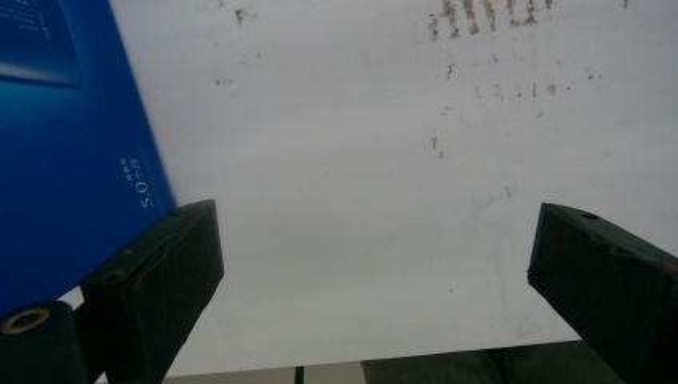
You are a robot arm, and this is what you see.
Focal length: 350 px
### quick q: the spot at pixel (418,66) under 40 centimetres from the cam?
yes

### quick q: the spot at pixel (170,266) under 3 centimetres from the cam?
no

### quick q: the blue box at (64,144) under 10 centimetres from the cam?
no

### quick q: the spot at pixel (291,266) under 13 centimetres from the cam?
no

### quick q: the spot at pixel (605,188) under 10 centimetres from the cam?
no

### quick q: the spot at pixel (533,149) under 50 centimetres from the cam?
yes

